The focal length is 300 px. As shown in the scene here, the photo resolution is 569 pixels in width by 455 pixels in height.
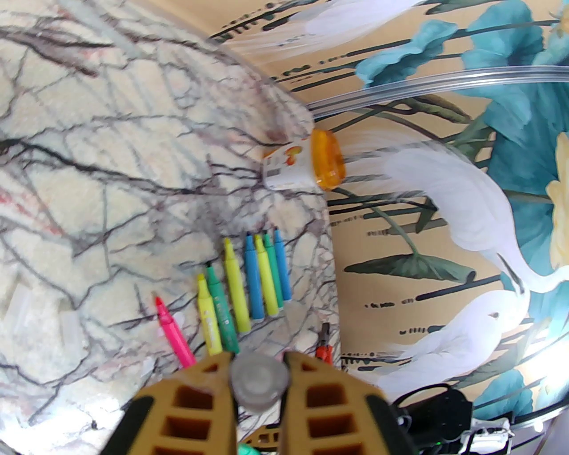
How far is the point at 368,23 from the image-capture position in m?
0.398

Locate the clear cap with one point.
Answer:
[259,386]

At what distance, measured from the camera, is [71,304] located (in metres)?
0.186

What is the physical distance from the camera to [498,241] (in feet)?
1.776

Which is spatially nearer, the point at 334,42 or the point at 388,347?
the point at 334,42

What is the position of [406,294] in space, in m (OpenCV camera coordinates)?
(0.380, 0.195, 0.672)

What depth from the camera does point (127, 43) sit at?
0.253 m

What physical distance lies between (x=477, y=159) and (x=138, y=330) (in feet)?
2.522

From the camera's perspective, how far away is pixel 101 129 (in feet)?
0.747

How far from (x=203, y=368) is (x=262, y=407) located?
0.021 metres

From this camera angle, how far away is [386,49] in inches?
18.93

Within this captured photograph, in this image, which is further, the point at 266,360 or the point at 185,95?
the point at 185,95

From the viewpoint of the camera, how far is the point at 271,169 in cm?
44.9

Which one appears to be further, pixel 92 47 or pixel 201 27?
pixel 201 27

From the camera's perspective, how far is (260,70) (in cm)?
53.6

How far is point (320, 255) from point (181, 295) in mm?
407

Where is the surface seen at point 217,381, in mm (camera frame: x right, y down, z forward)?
(-11, 43, 69)

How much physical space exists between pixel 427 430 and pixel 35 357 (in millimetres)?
326
